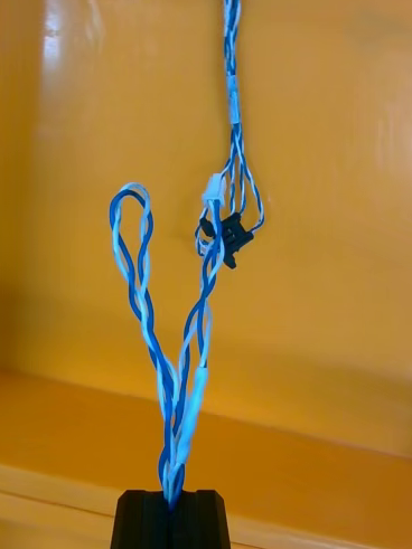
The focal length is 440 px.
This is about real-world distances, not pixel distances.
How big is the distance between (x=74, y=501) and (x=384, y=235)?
188mm

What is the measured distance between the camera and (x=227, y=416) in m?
0.248

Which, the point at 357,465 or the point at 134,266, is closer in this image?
the point at 134,266

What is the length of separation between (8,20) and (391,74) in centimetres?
16.5

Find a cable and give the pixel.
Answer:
[176, 379]

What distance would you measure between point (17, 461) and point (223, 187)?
0.505 ft

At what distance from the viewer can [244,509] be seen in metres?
0.196

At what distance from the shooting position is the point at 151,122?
20.0 centimetres

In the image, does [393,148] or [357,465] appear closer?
[393,148]

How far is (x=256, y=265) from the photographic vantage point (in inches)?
8.66

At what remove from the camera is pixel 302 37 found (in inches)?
7.45

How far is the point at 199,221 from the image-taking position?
0.209m

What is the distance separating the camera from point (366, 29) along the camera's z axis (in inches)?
7.41

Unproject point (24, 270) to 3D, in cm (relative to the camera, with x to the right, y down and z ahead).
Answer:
(-9.4, -0.2, 22.2)

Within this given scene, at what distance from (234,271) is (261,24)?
0.355ft

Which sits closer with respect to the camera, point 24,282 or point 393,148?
point 393,148

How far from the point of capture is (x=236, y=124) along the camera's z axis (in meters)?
0.195

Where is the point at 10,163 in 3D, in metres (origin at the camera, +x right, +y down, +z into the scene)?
(-0.093, -0.053, 0.206)
